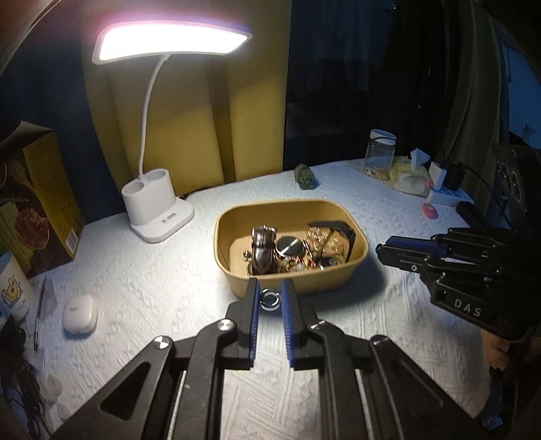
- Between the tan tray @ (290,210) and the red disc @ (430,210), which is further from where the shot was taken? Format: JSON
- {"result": "red disc"}
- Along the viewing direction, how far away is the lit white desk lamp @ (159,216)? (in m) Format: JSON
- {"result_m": 0.315}
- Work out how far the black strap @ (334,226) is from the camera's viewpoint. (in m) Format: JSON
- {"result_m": 0.205}
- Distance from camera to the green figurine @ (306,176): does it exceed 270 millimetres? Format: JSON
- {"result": true}
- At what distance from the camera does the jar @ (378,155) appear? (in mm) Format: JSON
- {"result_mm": 419}
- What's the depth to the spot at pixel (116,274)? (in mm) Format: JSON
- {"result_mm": 233}
